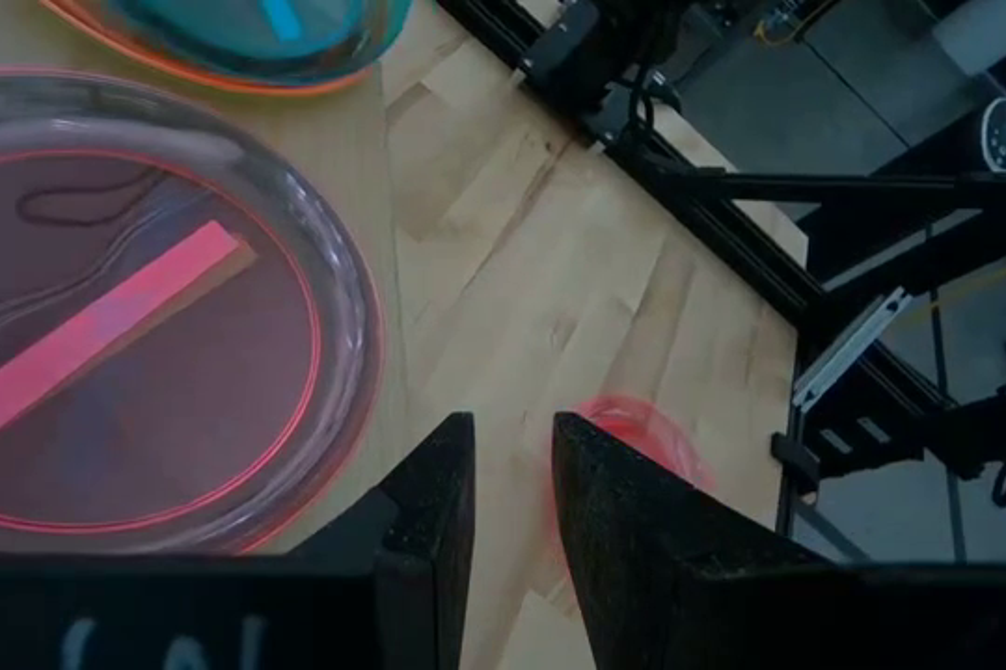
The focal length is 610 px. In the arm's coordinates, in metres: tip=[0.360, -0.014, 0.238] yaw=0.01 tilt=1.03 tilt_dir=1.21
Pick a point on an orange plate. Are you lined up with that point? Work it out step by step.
Orange plate: pixel (136, 49)
Going straight down, the gripper lands at: (346, 552)
Offset right in the image ≈ -0.098 m
Offset up in the image ≈ 0.152 m
Image right, in the arm's axes = (cos(yaw), sin(yaw)) = (cos(0.01), sin(0.01)) = (1.000, 0.010)
Image up, in the arm's axes = (-sin(yaw), cos(yaw)) = (-0.010, 1.000)
Move = offset right × image right + offset up × image up = -0.098 × (1.000, 0.010) + 0.152 × (-0.010, 1.000) = (-0.100, 0.151) m
Target = tip + move = (0.360, -0.014) + (-0.100, 0.151) = (0.260, 0.137) m
Distance to move = √((-0.100)² + 0.151²) = 0.181 m
Lined up (within 0.02 m)? 0.181 ≥ 0.02, so no
